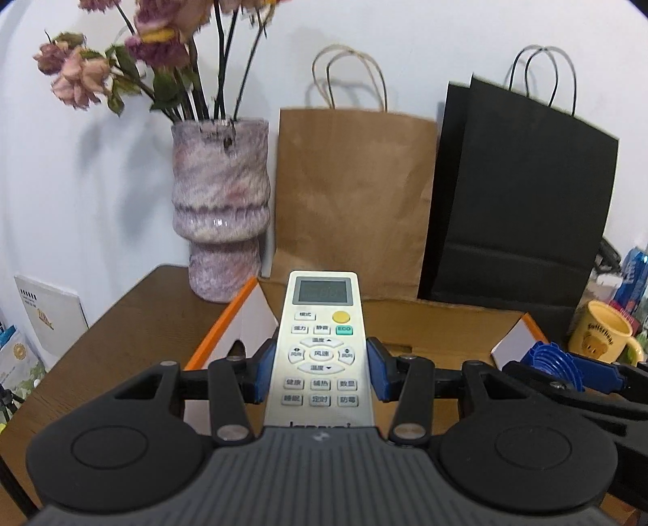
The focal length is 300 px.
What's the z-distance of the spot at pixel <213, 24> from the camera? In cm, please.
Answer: about 32.4 cm
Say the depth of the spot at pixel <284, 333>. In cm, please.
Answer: about 15.2 cm
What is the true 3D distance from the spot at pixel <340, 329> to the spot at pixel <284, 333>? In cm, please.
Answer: about 2.9 cm
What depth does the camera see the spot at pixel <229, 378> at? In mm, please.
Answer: about 84 mm
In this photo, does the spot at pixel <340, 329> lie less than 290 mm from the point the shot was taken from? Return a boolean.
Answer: true
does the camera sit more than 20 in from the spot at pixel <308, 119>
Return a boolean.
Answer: false
